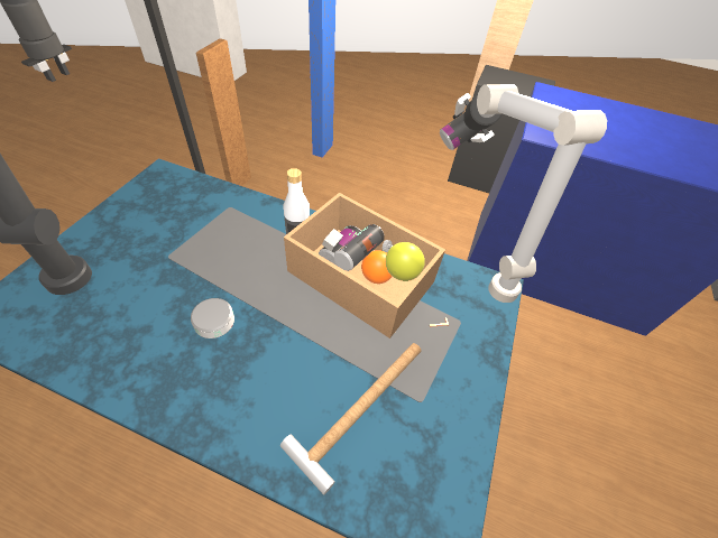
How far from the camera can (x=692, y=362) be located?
5.607 ft

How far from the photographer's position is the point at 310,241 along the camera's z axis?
0.956m

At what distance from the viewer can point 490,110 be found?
2.502ft

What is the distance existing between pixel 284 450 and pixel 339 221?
22.31 inches

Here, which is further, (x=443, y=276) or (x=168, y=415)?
(x=443, y=276)

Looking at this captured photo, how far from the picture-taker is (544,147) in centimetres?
134.8

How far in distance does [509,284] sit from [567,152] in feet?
1.082

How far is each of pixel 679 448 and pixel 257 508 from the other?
5.055 feet

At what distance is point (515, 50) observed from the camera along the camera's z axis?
93.43 inches

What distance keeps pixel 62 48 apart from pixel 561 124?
3.267ft

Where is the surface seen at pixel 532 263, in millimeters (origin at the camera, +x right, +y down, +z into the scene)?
(384, -11, 868)

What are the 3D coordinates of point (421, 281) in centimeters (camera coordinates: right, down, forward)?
(13.1, 2.7, 82.8)

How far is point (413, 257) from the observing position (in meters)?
0.798

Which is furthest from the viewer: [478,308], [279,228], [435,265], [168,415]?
[279,228]

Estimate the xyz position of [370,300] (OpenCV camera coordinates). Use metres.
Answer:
(0.024, 0.066, 0.810)

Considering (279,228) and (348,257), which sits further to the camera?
(279,228)

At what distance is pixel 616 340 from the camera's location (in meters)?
1.755

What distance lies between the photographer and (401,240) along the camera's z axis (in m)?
0.931

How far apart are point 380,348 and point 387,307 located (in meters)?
0.108

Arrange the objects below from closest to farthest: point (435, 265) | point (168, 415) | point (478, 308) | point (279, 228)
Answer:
point (168, 415)
point (435, 265)
point (478, 308)
point (279, 228)

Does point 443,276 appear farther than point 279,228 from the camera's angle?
No

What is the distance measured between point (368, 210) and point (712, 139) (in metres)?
1.419

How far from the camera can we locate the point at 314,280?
35.54 inches
